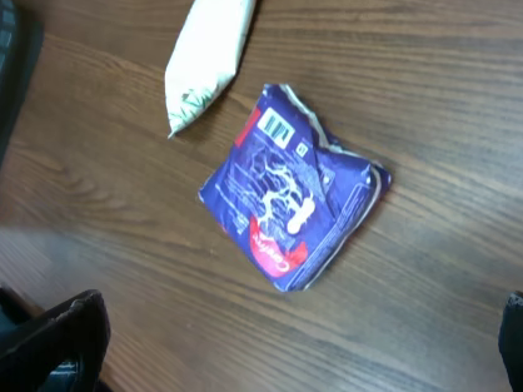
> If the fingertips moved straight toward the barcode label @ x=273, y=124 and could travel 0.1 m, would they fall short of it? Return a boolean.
true
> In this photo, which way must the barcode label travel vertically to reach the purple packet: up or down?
down
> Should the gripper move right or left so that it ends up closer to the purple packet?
left
